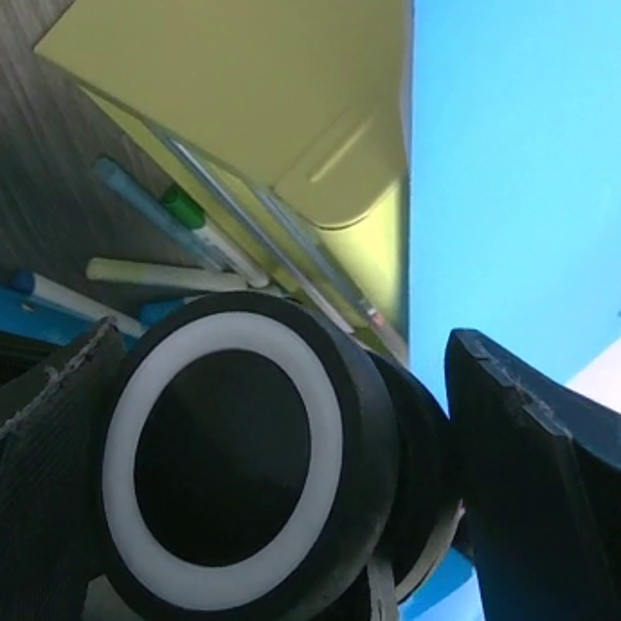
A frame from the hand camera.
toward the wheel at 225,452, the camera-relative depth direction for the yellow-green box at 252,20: closer
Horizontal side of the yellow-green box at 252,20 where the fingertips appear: right
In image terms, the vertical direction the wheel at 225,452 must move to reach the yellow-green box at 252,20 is up.
